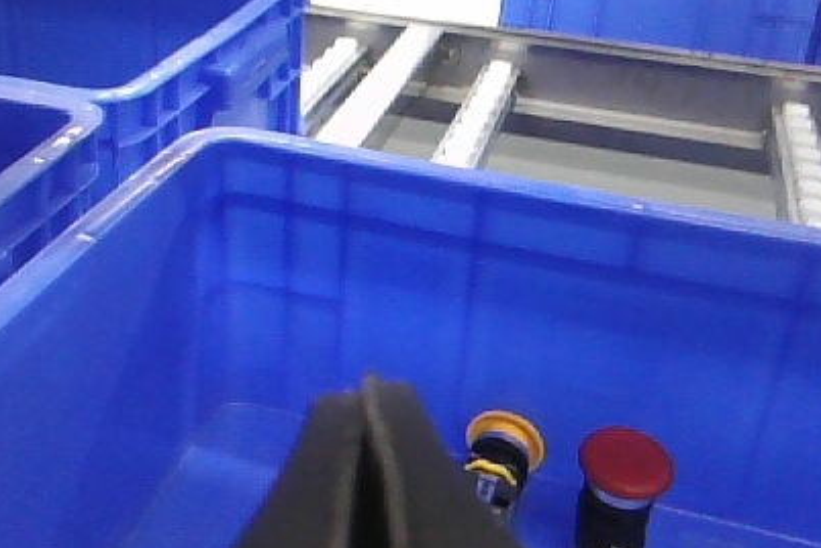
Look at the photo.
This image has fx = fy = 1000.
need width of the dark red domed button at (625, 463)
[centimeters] roughly 3.6 centimeters
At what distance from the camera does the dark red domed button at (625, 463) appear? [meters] 0.400 meters, roughly.
